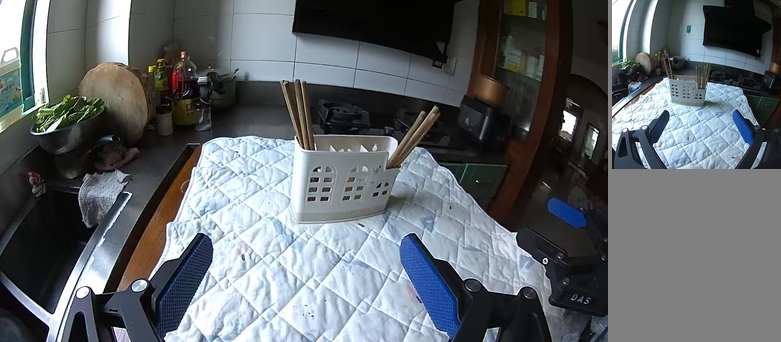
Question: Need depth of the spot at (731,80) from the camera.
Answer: 816 millimeters.

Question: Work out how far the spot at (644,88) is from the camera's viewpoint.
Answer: 590 millimeters.

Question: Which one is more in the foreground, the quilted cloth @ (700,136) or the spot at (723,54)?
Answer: The quilted cloth @ (700,136).

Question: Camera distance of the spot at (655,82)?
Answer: 715 millimeters.

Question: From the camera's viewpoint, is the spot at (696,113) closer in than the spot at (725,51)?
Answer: Yes.

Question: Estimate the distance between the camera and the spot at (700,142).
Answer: 232 millimeters.

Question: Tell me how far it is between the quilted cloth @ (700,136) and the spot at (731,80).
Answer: 714 millimeters.

